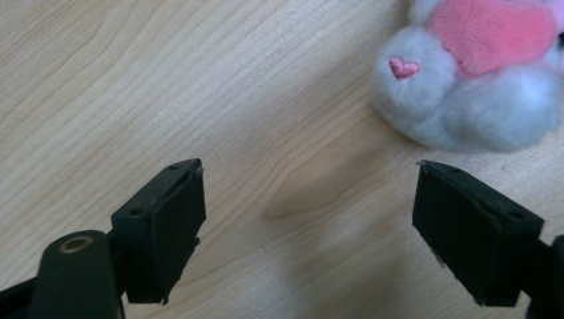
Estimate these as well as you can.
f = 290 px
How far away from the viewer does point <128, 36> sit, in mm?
148
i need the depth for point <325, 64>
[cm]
13.5
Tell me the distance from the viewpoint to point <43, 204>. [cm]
15.7
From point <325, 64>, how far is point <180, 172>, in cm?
8.5
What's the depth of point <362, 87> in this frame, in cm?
13.2
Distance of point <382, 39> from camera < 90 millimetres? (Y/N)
N.
